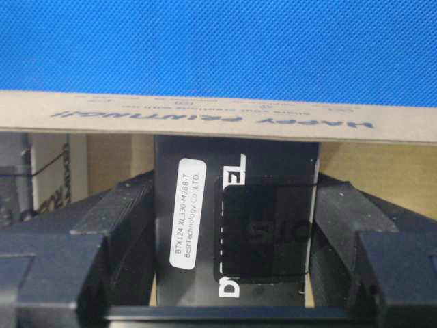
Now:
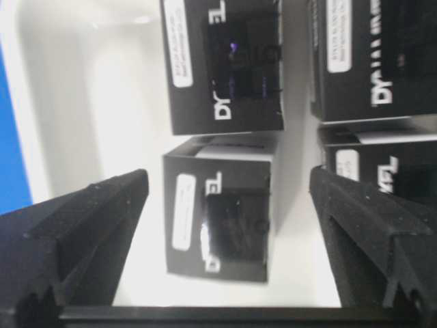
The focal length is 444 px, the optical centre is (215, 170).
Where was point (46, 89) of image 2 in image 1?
out of view
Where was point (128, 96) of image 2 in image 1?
out of view
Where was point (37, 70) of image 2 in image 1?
out of view
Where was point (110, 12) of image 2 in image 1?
out of view
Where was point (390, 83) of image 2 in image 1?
out of view
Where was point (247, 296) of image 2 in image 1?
out of view
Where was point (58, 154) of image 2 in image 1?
out of view
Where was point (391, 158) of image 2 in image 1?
out of view
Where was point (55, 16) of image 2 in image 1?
out of view
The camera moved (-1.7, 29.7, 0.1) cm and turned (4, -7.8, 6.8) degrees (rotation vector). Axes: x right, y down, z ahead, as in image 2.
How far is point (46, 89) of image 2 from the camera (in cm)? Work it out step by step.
Match in image 1: out of view, so can't triangulate
Depth ≈ 23.9 cm
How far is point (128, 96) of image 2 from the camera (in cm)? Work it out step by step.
Match in image 1: out of view, so can't triangulate
Depth ≈ 23.9 cm
